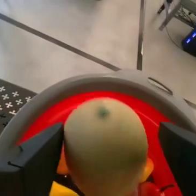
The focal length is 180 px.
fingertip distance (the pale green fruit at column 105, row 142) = 1.0 inches.
